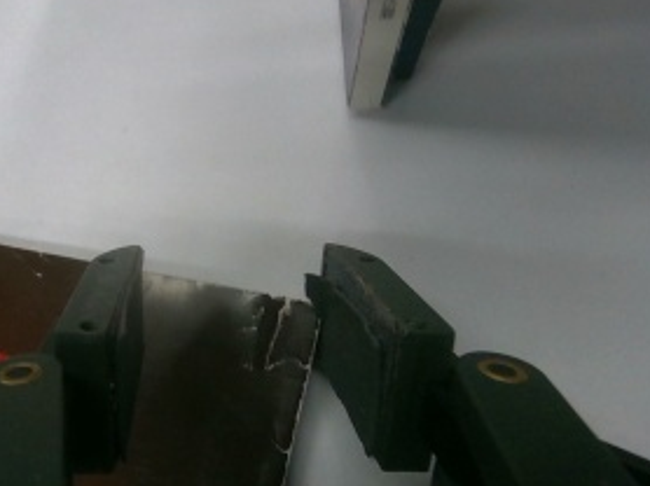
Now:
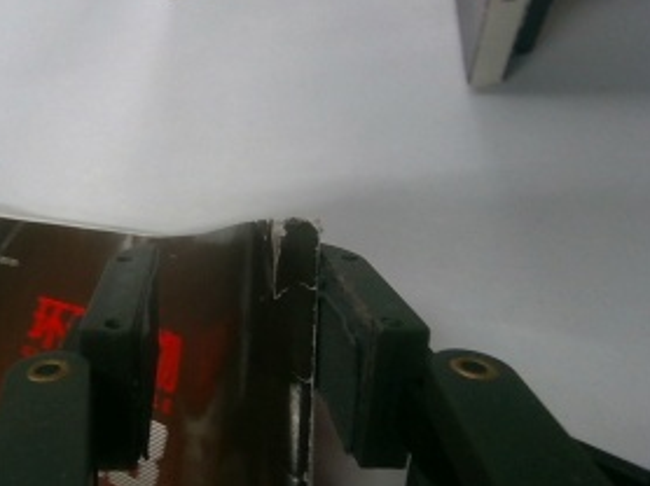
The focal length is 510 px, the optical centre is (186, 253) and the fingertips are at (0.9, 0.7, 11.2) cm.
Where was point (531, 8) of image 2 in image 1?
[408, 28]
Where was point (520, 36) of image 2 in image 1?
[397, 59]
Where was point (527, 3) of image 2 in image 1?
[404, 22]
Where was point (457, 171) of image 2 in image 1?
[333, 201]
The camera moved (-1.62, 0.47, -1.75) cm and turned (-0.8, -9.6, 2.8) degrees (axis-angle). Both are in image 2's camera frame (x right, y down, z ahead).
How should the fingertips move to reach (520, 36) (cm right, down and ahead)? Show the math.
In image 1: (397, 59)
Lens distortion: small
Corrected for the turn = (397, 59) rotated by (0.8, 9.6, -2.8) degrees = (496, 20)
Parallax in x = 496 − 520 = -24 px
Pixels from centre = 496 − 186 = 310 px
Depth = (focal length × move right − pixels from centre × move ahead) / parallax = (510 × (-1.62) − 310 × (-1.75)) / (-24) = (-826.2 − (-542.5)) / (-24) = -283.7 / (-24) = 11.8 cm
Right of the camera = (x − centre x) × depth / focal length = (520 − 186) × 11.8 / 510 = 7.7 cm
Down from the camera = (y − centre y) × depth / focal length = (36 − 253) × 11.8 / 510 = -5.0 cm
Offset = (right, down, depth) − fingertips = (7.7, -5.0, 11.8) − (0.9, 0.7, 11.2) = (6.8, -5.7, 0.6) cm
Would the fingertips close on that exact spot? no
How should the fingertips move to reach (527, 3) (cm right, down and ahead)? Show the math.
In image 1: (404, 22)
Lens distortion: small
Corrected for the turn = (404, 22) rotated by (0.8, 9.6, -2.8) degrees = (502, -22)
Parallax in x = 502 − 527 = -25 px
Pixels from centre = 502 − 186 = 316 px
Depth = (focal length × move right − pixels from centre × move ahead) / parallax = (510 × (-1.62) − 316 × (-1.75)) / (-25) = (-826.2 − (-553)) / (-25) = -273.2 / (-25) = 10.9 cm
Right of the camera = (x − centre x) × depth / focal length = (527 − 186) × 10.9 / 510 = 7.3 cm
Down from the camera = (y − centre y) × depth / focal length = (3 − 253) × 10.9 / 510 = -5.3 cm
Offset = (right, down, depth) − fingertips = (7.3, -5.3, 10.9) − (0.9, 0.7, 11.2) = (6.4, -6.0, -0.3) cm
Would the fingertips close on that exact spot? no
